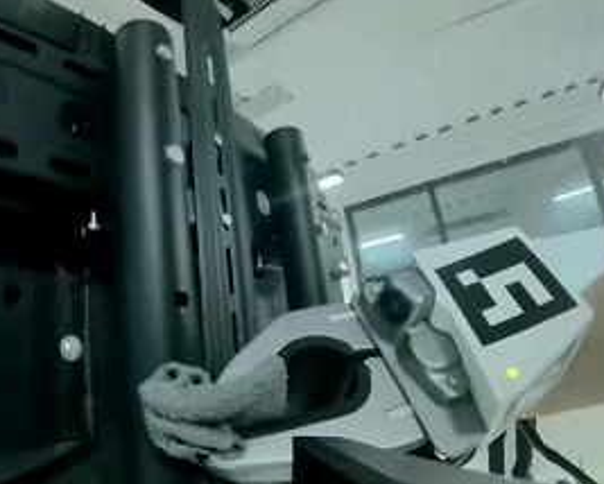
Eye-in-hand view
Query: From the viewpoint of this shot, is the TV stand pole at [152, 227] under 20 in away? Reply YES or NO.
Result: YES
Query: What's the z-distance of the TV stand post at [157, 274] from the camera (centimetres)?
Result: It's roughly 17.3 cm from the lens.
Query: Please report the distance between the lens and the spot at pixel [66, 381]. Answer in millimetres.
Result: The depth is 188 mm.
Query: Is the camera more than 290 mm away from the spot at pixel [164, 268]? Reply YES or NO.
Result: NO
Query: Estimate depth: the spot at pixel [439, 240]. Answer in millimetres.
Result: Approximately 3769 mm.
